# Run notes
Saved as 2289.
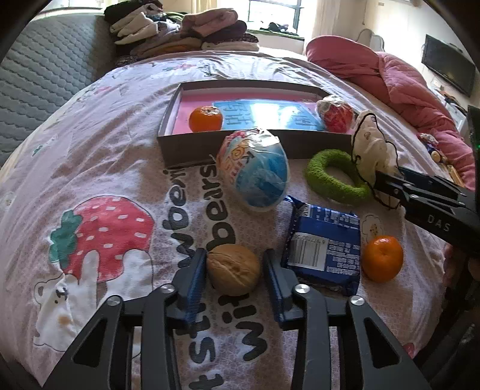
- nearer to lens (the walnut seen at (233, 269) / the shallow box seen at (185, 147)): walnut
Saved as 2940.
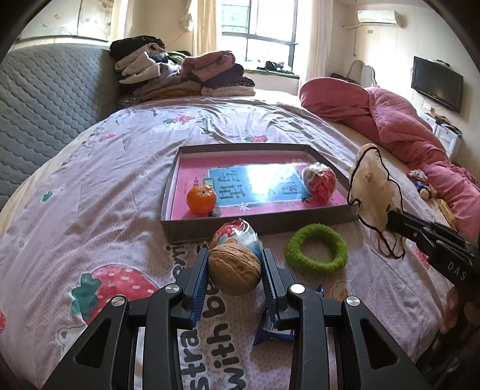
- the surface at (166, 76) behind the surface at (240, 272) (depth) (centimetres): 88
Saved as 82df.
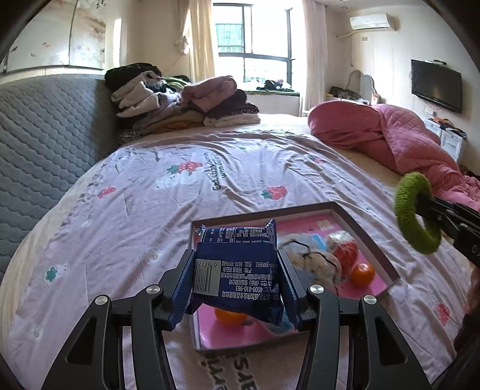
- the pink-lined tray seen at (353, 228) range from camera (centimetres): 31
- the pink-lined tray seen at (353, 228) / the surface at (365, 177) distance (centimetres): 28
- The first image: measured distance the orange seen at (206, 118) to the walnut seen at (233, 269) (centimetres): 16
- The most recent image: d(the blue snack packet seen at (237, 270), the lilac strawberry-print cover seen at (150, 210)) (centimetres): 35
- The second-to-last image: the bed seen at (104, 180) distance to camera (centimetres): 30
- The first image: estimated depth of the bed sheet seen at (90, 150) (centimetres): 19
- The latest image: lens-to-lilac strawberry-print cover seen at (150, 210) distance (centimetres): 39
